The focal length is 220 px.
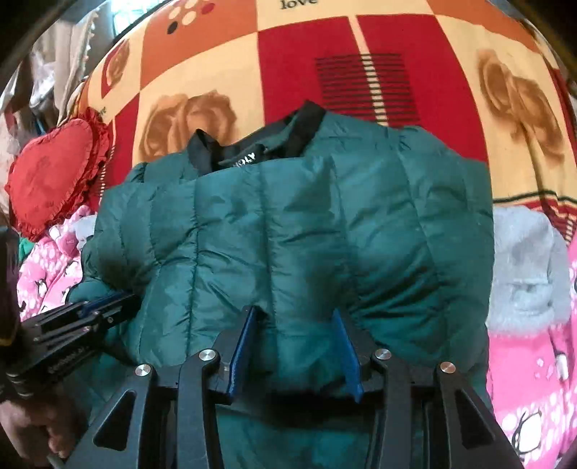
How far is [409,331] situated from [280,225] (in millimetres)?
100

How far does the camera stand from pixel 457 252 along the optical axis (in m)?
0.120

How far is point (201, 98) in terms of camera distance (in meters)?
0.241

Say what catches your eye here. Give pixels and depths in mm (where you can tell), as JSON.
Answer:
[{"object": "jacket", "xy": [289, 235], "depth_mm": 132}, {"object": "red heart-shaped frilled cushion", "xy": [54, 180]}, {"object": "grey fleece garment", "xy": [527, 267]}]

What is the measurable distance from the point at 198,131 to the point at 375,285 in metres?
0.276

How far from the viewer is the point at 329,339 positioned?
112 mm

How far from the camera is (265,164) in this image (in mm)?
161

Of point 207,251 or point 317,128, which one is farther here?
point 317,128

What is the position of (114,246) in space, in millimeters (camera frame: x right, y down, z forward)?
(-168, -9, 166)

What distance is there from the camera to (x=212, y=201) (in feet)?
0.503

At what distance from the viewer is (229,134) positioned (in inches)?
9.76

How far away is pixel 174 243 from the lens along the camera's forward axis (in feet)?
0.483

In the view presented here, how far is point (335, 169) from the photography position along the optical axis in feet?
0.499

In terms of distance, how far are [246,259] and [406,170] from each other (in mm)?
131

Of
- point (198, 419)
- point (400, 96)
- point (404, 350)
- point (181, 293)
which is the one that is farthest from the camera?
point (400, 96)

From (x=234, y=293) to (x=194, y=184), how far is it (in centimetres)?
10.4

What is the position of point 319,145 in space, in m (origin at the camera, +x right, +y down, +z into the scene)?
(0.027, -0.103, 0.190)

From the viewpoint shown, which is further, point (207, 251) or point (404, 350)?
point (207, 251)
